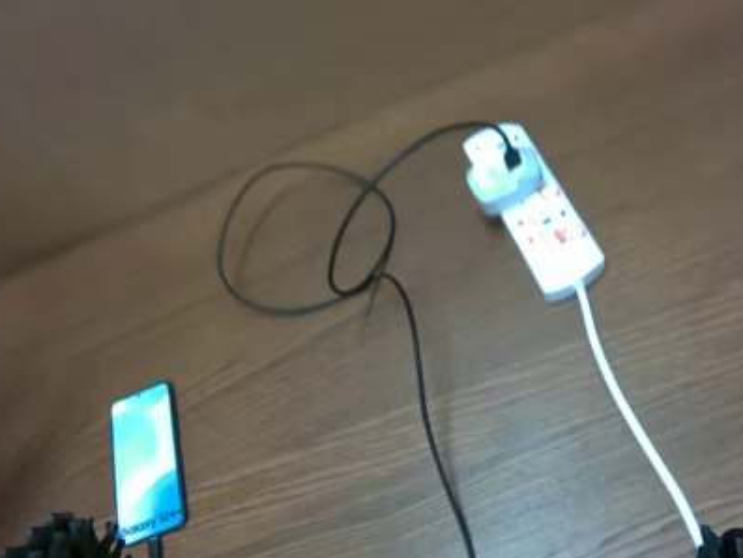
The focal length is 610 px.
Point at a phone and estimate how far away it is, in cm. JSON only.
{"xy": [148, 467], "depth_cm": 61.3}
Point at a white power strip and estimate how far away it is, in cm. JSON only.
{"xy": [547, 227], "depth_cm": 57.8}
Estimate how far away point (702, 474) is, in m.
0.48
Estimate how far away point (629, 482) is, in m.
0.49
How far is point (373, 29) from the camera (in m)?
0.65
